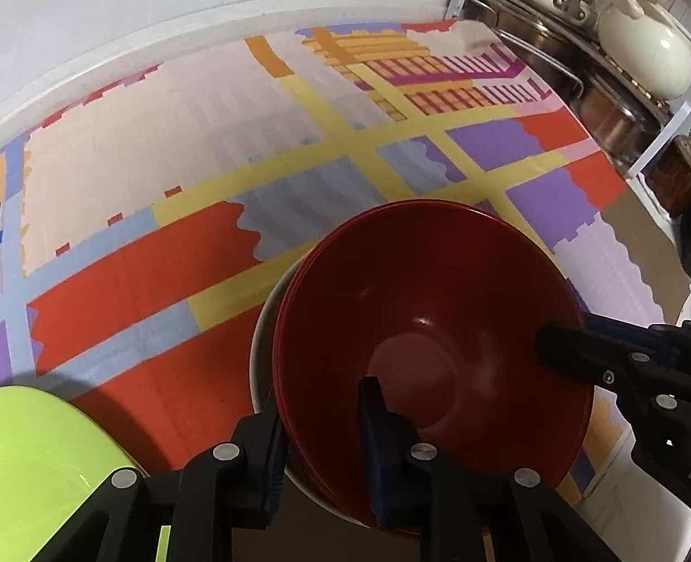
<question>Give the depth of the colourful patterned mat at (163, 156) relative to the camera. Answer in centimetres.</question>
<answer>About 23 centimetres.</answer>
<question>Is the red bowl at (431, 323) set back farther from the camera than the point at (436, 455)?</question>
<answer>Yep.</answer>
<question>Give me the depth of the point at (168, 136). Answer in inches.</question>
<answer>About 10 inches.</answer>
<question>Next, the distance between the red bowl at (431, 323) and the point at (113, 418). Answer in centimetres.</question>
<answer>About 18 centimetres.</answer>
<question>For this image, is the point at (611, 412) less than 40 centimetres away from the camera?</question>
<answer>Yep.</answer>
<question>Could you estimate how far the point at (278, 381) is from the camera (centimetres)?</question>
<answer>About 9 centimetres.</answer>
